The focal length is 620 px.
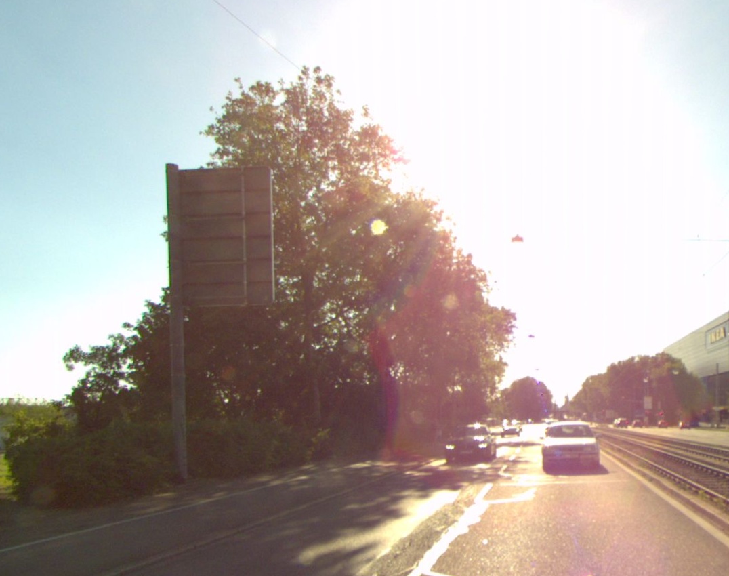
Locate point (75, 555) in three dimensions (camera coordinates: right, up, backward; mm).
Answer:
(-3606, -3490, -8878)

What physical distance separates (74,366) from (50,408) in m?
1.55

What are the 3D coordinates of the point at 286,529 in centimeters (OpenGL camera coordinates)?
(-124, -386, -1021)

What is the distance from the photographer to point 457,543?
7917mm

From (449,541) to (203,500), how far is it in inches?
304

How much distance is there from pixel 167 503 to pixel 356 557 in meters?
7.71

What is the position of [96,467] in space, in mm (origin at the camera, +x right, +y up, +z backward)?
(-4957, -3564, -13528)

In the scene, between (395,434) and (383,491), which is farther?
(395,434)

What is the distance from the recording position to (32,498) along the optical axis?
1397 cm

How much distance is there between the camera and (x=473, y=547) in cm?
753

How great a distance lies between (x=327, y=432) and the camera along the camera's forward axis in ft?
82.4

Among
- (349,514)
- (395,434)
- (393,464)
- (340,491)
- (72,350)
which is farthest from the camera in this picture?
(395,434)

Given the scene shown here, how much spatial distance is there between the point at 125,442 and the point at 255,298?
4.42m

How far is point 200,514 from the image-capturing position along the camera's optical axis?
1192 cm

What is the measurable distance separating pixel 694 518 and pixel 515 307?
57579 mm

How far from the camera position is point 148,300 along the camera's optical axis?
2830cm

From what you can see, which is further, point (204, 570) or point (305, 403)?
point (305, 403)

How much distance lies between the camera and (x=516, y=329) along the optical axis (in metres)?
62.4

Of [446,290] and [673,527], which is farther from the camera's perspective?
[446,290]

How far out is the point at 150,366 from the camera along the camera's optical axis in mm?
27645

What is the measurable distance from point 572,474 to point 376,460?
34.3ft

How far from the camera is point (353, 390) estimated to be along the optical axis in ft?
108

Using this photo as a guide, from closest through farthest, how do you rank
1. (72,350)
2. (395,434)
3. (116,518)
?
(116,518), (72,350), (395,434)
